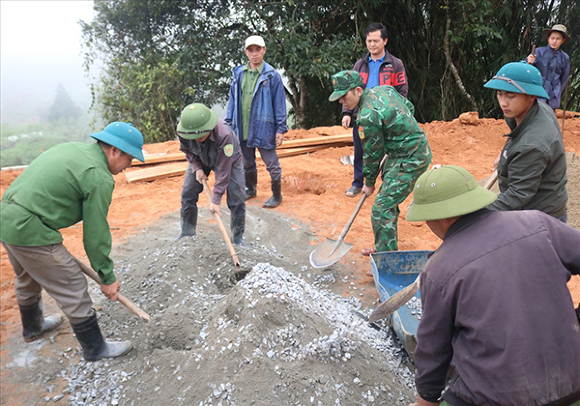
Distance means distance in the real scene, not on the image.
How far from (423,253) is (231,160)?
1.90 m

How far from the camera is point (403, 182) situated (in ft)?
11.4

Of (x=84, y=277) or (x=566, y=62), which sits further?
(x=566, y=62)

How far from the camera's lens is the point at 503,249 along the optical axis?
137cm

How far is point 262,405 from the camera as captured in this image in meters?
2.21

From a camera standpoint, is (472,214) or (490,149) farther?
(490,149)

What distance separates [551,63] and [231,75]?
617 centimetres

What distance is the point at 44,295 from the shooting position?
3.55 meters

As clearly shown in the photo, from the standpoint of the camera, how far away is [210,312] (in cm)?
298

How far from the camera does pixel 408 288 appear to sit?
229 cm

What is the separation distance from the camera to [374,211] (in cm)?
355

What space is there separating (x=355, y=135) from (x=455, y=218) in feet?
12.9

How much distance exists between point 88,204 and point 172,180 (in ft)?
13.9

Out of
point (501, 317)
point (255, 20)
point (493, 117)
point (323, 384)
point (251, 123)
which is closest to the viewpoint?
point (501, 317)

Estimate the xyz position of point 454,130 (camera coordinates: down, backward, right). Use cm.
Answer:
(-145, -817, 329)

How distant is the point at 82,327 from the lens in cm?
267

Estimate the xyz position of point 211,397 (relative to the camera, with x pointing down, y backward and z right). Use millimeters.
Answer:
(1095, -2291, -442)

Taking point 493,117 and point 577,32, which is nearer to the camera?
point 577,32

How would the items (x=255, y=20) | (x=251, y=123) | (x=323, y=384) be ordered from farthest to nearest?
(x=255, y=20)
(x=251, y=123)
(x=323, y=384)

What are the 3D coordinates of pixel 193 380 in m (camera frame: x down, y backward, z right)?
(1.05, -2.41, -0.57)

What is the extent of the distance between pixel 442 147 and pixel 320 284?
497 centimetres

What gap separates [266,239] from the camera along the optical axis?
4602 millimetres

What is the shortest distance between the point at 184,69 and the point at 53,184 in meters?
7.29
